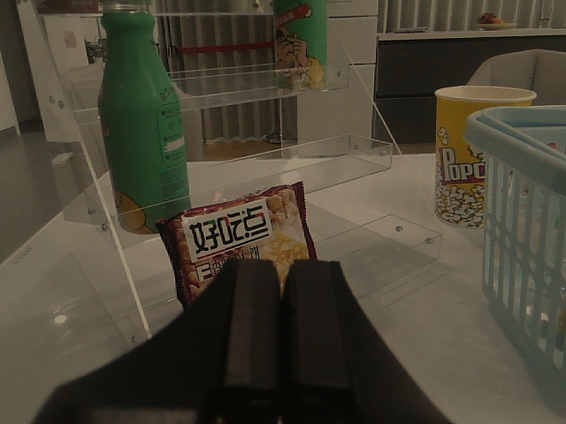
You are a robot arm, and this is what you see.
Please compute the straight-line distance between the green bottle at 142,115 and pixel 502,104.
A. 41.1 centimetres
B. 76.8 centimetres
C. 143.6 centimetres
A
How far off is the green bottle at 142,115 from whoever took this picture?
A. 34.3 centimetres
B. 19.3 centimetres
A
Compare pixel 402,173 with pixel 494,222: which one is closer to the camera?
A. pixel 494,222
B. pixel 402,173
A
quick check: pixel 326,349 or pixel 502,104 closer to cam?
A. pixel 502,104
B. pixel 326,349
B
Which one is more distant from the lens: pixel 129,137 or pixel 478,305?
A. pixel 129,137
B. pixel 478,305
B
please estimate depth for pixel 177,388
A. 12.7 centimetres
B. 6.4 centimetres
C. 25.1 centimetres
B
